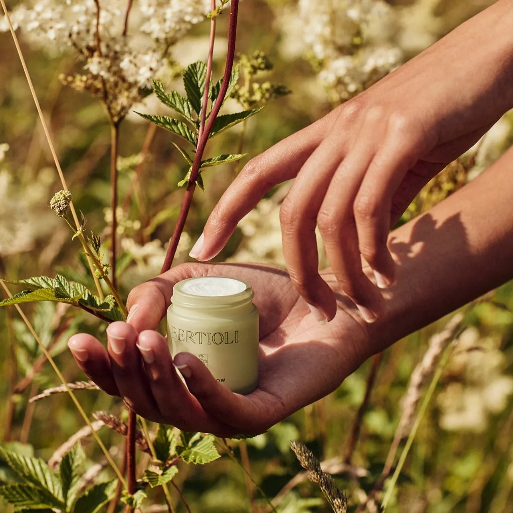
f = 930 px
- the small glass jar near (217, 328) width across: 4.7 cm
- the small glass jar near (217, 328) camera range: 45.4 cm
